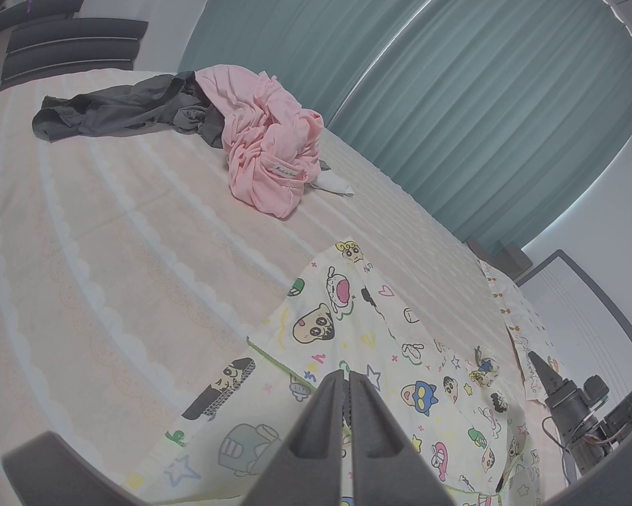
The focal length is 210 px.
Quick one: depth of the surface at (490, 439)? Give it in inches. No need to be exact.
Roughly 7 inches.
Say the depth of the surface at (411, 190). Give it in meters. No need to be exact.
Roughly 1.33 meters.
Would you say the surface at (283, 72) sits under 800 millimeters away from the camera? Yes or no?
No.
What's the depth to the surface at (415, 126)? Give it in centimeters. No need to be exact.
Roughly 114 centimeters.
